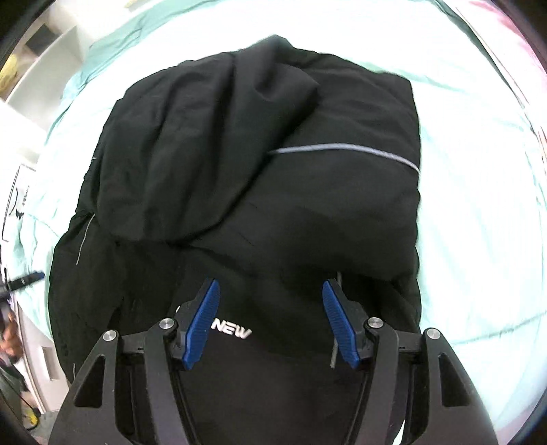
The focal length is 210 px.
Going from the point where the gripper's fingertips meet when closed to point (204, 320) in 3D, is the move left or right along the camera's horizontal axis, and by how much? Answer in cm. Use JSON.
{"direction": "left", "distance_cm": 3.2}

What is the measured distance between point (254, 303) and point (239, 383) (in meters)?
0.076

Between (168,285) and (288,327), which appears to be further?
(168,285)

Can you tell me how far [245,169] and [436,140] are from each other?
0.807ft

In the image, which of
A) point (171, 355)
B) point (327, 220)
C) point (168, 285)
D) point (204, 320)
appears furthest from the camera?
point (168, 285)

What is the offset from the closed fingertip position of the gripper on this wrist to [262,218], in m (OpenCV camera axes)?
(-0.009, -0.044, 0.034)

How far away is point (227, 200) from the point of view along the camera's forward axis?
171mm

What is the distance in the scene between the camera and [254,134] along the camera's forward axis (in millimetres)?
161

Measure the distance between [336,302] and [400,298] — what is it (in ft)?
0.322

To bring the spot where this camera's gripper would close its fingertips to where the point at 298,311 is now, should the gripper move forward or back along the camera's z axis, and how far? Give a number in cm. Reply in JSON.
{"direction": "forward", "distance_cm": 3.3}

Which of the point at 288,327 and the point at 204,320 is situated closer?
the point at 204,320

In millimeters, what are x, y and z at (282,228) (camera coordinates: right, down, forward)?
(7, 0, 156)

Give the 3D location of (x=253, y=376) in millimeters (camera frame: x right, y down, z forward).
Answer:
(-16, 127, 148)

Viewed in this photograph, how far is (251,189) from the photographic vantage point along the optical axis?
174 millimetres

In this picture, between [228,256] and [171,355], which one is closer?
[171,355]

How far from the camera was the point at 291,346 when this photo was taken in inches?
6.15

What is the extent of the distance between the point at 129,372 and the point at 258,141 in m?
0.174

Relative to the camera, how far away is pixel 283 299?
167mm

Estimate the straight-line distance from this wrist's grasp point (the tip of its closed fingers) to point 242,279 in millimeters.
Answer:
58

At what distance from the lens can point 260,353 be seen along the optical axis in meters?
0.157

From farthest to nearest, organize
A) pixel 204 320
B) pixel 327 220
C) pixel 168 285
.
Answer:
pixel 168 285, pixel 327 220, pixel 204 320

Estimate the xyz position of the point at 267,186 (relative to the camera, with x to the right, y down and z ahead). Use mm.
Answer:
(-4, -34, 168)

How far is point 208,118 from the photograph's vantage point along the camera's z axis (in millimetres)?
156

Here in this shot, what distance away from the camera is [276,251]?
0.161 meters

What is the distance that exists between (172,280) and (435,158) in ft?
1.121

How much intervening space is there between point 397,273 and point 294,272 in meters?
0.083

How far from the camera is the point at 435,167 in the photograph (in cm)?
19.3
